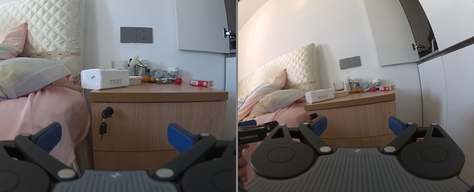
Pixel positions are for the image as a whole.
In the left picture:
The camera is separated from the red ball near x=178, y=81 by 25 inches.
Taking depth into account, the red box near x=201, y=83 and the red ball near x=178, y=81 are 4 inches apart.
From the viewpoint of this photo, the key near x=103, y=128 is 16 inches away.
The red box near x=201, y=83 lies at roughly 22 inches from the camera.
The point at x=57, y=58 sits 28 inches from the camera.
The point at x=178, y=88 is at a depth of 20 inches.
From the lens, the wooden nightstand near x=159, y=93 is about 16 inches away.
